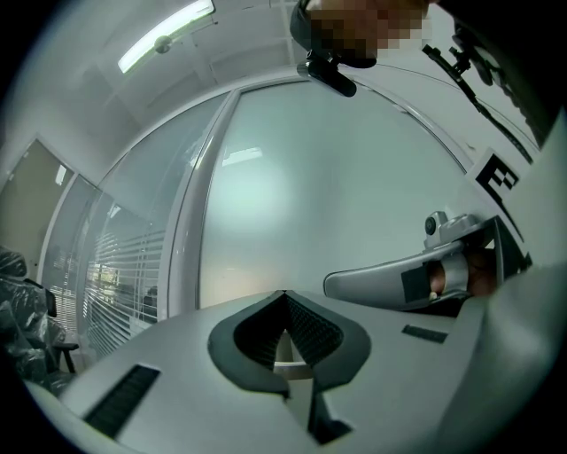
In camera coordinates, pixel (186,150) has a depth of 15.2 inches.
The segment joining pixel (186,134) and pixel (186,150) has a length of 6.2 inches.
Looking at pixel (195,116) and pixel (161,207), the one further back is pixel (195,116).
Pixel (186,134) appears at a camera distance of 17.4 inches.
